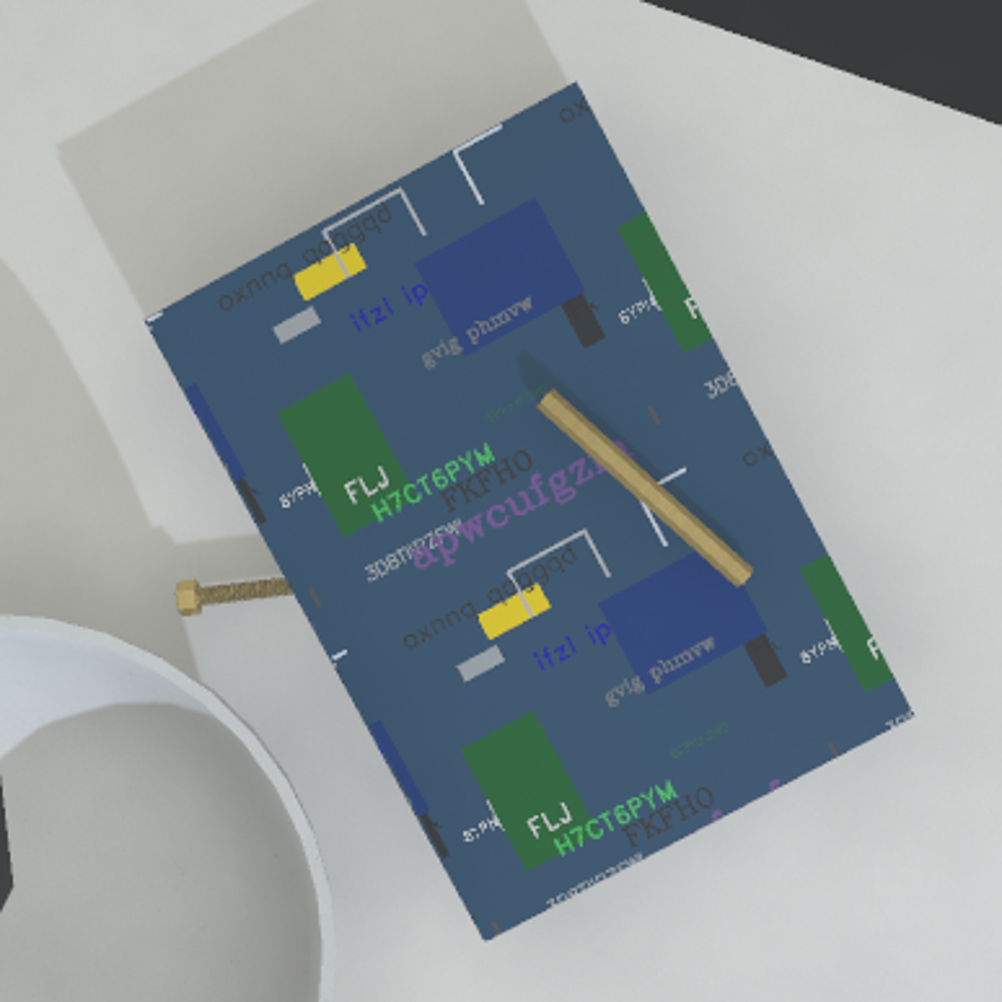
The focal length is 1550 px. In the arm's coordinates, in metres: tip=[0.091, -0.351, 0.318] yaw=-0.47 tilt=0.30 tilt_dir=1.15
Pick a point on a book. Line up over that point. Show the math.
Book: at (511, 539)
Going straight down, the gripper lands at: (551, 553)
Offset right in the image ≈ -0.009 m
Offset up in the image ≈ 0.003 m
Image right, in the arm's axes = (cos(yaw), sin(yaw)) = (cos(-0.47), sin(-0.47)) = (0.892, -0.453)
Image up, in the arm's axes = (-sin(yaw), cos(yaw)) = (0.453, 0.892)
Move = offset right × image right + offset up × image up = -0.009 × (0.892, -0.453) + 0.003 × (0.453, 0.892) = (-0.007, 0.007) m
Target = tip + move = (0.091, -0.351) + (-0.007, 0.007) = (0.084, -0.344) m
Length of the move = √((-0.007)² + 0.007²) = 0.010 m
Lined up before the move (within 0.02 m)? 0.010 < 0.02, so yes
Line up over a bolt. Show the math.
Bolt: at (226, 594)
Going straight down, the gripper lands at: (551, 553)
Offset right in the image ≈ -0.080 m
Offset up in the image ≈ -0.012 m
Image right, in the arm's axes = (cos(yaw), sin(yaw)) = (cos(-0.47), sin(-0.47)) = (0.892, -0.453)
Image up, in the arm's axes = (-sin(yaw), cos(yaw)) = (0.453, 0.892)
Move = offset right × image right + offset up × image up = -0.080 × (0.892, -0.453) + (-0.012) × (0.453, 0.892) = (-0.077, 0.026) m
Target = tip + move = (0.091, -0.351) + (-0.077, 0.026) = (0.014, -0.325) m
Length of the move = √((-0.077)² + 0.026²) = 0.081 m
Lined up before the move (within 0.02 m)? 0.081 ≥ 0.02, so no
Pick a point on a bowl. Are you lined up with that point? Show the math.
Bowl: at (104, 935)
Going straight down, the gripper lands at: (551, 553)
Offset right in the image ≈ -0.113 m
Offset up in the image ≈ -0.100 m
Image right, in the arm's axes = (cos(yaw), sin(yaw)) = (cos(-0.47), sin(-0.47)) = (0.892, -0.453)
Image up, in the arm's axes = (-sin(yaw), cos(yaw)) = (0.453, 0.892)
Move = offset right × image right + offset up × image up = -0.113 × (0.892, -0.453) + (-0.100) × (0.453, 0.892) = (-0.146, -0.038) m
Target = tip + move = (0.091, -0.351) + (-0.146, -0.038) = (-0.055, -0.389) m
Length of the move = √((-0.146)² + (-0.038)²) = 0.151 m
Lined up (within 0.02 m)? 0.151 ≥ 0.02, so no
